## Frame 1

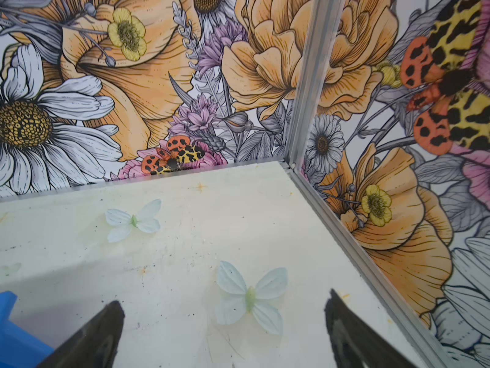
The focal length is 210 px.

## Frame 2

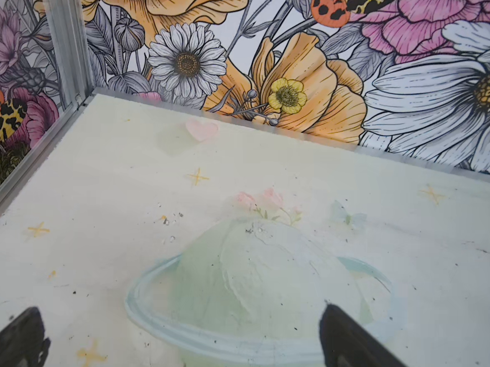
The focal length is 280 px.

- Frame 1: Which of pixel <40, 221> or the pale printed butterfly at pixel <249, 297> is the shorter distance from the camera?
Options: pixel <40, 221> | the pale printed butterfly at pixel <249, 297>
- the pale printed butterfly at pixel <249, 297>
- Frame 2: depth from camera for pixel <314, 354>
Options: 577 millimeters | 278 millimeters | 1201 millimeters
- 278 millimeters
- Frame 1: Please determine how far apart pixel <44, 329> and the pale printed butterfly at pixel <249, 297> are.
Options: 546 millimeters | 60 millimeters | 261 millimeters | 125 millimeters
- 261 millimeters
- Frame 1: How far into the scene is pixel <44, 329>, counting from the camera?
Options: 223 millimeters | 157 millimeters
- 223 millimeters
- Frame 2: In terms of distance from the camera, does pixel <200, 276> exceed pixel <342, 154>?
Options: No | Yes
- No
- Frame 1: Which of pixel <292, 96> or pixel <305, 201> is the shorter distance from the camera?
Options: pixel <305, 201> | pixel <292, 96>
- pixel <305, 201>
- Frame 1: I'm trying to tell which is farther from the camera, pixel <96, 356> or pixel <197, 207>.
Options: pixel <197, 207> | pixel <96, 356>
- pixel <197, 207>
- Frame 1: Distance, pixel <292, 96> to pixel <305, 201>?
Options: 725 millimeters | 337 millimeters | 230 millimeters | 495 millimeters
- 230 millimeters
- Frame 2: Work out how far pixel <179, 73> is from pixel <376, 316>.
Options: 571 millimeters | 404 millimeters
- 404 millimeters
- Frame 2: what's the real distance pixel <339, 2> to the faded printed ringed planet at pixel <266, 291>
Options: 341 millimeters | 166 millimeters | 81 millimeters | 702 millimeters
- 341 millimeters
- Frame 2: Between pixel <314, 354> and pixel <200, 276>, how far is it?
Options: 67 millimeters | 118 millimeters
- 118 millimeters
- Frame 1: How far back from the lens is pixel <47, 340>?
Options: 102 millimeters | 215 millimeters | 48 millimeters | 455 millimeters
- 215 millimeters
